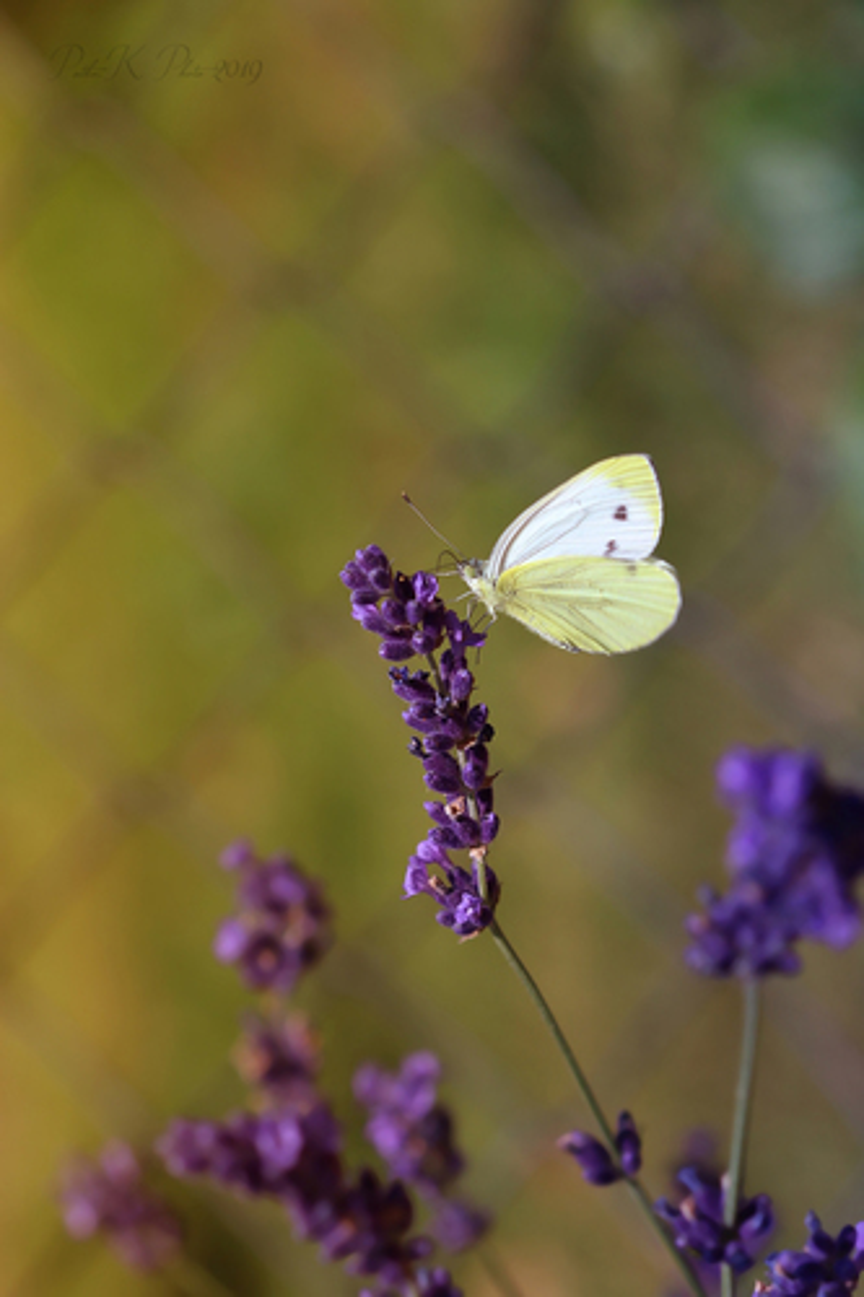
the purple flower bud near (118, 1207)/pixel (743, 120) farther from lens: Pixel (743, 120)
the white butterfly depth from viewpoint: 251 millimetres
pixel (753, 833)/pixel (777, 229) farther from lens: Pixel (777, 229)
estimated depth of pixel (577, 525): 255 millimetres
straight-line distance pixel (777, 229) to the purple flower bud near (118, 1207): 217 millimetres
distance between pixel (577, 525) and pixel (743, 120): 143 millimetres
